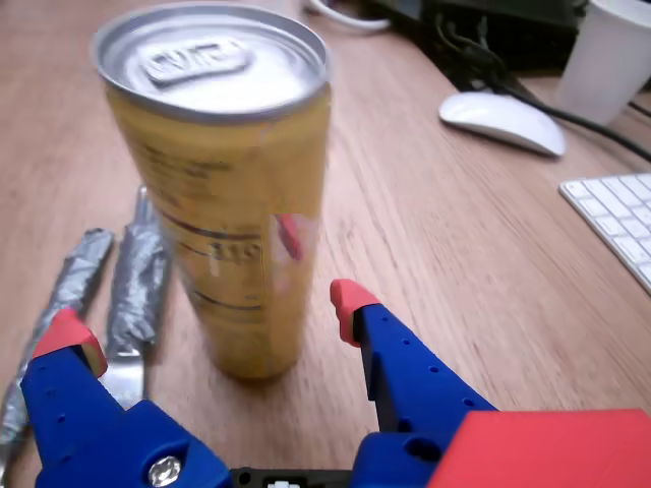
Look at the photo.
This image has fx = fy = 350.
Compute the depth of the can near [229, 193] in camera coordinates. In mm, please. 99 millimetres.
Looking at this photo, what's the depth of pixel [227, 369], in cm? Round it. 19 centimetres.
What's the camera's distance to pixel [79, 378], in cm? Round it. 9 centimetres.
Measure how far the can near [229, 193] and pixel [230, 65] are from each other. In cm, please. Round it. 3 centimetres.
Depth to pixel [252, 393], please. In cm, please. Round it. 20 centimetres.
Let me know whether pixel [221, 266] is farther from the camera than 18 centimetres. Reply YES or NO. NO.
